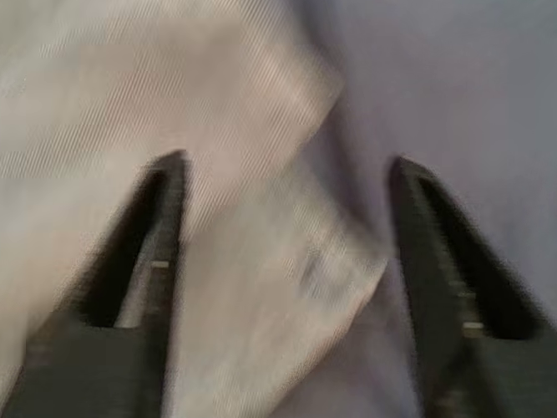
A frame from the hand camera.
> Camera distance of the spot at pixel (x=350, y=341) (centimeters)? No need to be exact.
26 centimeters
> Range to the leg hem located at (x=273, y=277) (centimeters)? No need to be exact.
25 centimeters
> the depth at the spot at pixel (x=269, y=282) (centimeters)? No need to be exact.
24 centimeters
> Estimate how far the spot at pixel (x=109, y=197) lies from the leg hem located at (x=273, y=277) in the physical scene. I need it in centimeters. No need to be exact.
8 centimeters
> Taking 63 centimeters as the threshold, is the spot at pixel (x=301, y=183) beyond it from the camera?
no
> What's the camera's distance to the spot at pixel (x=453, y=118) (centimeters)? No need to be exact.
26 centimeters
